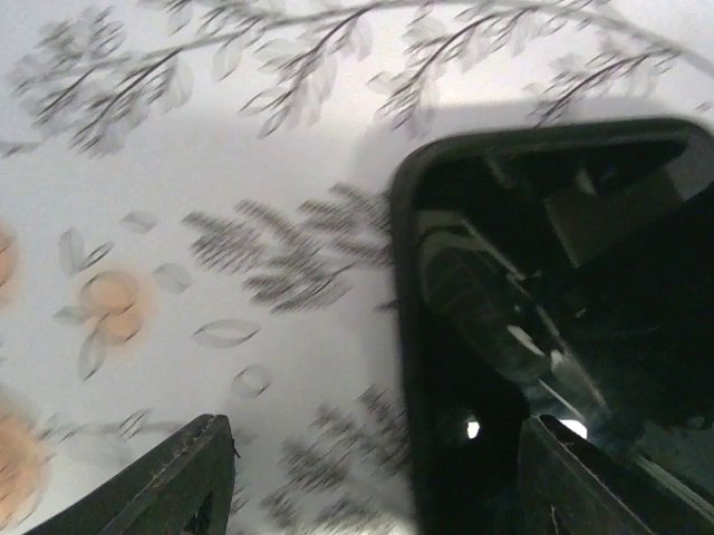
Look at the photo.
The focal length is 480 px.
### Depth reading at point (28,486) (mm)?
From the lens, point (28,486) is about 94 mm away.

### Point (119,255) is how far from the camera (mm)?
The depth of point (119,255) is 93 mm.

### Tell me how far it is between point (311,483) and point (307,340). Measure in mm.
The vector from point (311,483) to point (307,340) has a length of 31 mm.

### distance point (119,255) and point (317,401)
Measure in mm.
The straight-line distance between point (119,255) and point (317,401) is 49 mm.

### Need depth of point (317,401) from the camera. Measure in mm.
From the lens, point (317,401) is about 102 mm away.

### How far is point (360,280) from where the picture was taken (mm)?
The distance between the camera and point (360,280) comes out to 101 mm.

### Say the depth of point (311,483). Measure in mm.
Along the camera's viewing axis, point (311,483) is 103 mm out.

